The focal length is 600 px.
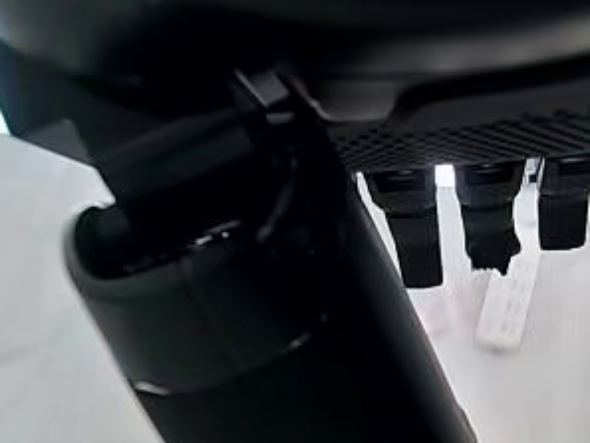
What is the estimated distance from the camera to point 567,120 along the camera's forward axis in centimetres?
7.7

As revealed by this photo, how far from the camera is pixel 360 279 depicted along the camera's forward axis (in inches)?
2.51

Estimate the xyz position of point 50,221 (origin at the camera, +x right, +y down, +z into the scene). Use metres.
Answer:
(-0.389, 0.008, 1.084)

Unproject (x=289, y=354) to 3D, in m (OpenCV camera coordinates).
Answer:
(-0.001, 0.014, 0.061)

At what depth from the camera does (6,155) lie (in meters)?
1.18

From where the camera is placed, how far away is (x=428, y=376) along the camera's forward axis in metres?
0.07

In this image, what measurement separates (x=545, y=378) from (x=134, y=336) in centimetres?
82.4

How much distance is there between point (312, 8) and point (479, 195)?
0.361 feet

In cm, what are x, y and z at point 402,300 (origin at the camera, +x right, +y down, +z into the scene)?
(1.3, 0.9, 7.0)

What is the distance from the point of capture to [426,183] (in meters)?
0.14

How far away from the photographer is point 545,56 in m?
0.06

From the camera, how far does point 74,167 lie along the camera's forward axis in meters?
1.13

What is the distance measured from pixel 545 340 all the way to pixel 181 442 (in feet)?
2.73

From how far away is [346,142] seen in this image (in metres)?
0.08

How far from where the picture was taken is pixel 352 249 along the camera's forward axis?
0.06 m

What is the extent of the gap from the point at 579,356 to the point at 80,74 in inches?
33.37

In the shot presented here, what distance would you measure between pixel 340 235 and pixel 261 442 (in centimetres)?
2.4
